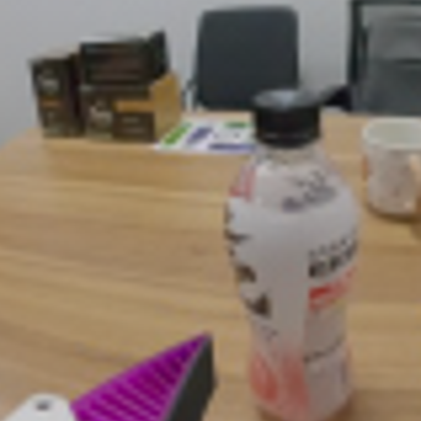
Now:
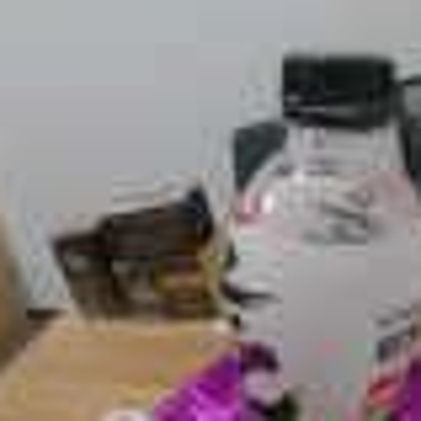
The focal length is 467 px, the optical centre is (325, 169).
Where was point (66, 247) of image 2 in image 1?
[42, 70]
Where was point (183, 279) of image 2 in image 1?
[134, 104]
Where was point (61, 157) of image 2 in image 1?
[39, 13]
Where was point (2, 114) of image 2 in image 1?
out of view
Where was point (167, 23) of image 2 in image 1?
out of view
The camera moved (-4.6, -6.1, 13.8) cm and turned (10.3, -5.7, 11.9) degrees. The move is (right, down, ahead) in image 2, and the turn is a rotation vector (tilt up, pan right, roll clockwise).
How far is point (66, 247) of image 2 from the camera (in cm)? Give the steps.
In image 1: (42, 70)
Lens distortion: too large to triangulate
Depth ≈ 59.9 cm
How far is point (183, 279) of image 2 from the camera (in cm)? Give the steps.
In image 1: (134, 104)
Lens distortion: too large to triangulate
Depth ≈ 56.4 cm
